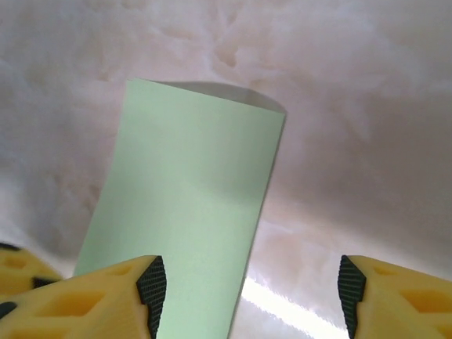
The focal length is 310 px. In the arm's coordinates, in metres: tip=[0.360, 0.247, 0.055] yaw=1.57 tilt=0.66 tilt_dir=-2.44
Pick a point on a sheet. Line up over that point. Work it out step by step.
Sheet: pixel (188, 198)
Spot straight below the gripper: (297, 240)
Gap right in the picture: about -0.058 m
Gap up in the picture: about 0.016 m
Picture right, in the arm's axes = (cos(yaw), sin(yaw)) = (cos(1.57), sin(1.57)) = (0.001, 1.000)
Picture up, in the arm's axes = (-sin(yaw), cos(yaw)) = (-1.000, 0.001)
Move = gap right * picture right + gap up * picture up = -0.058 * (0.001, 1.000) + 0.016 * (-1.000, 0.001) = (-0.016, -0.058) m
New position = tip + move = (0.360, 0.247) + (-0.016, -0.058) = (0.344, 0.189) m
Distance to move = sqrt((-0.016)^2 + (-0.058)^2) = 0.060 m
Already lined up (within 0.02 m)? 0.060 >= 0.02, so no
